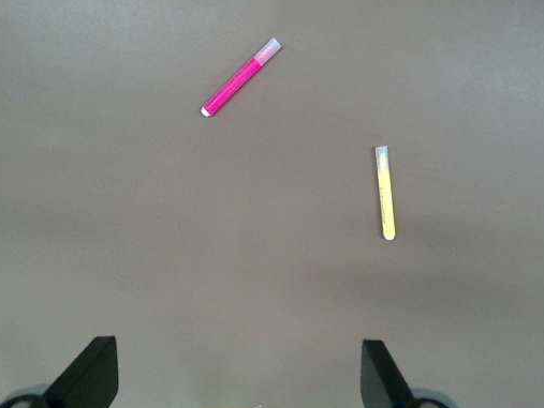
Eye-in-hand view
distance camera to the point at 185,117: 559 mm
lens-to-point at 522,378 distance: 647 mm
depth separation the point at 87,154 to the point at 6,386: 95 mm
